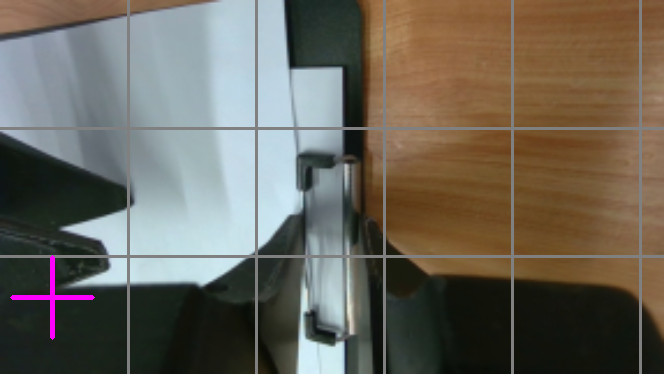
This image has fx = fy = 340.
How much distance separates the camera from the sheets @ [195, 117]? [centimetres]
18.7 centimetres.

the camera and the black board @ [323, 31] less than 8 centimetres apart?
No.

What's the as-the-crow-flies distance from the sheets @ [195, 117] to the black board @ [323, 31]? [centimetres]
9.2 centimetres.

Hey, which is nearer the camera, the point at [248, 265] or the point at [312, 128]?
The point at [248, 265].

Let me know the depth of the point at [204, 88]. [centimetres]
17.7 centimetres.

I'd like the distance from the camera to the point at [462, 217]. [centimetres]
12.9 centimetres.

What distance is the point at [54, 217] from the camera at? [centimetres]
17.5 centimetres.

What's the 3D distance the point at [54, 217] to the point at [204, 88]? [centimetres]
10.5 centimetres.

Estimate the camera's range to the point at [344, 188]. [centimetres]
14.2 centimetres.

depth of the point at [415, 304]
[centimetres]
4.2 centimetres.

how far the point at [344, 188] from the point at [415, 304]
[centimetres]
10.1 centimetres.

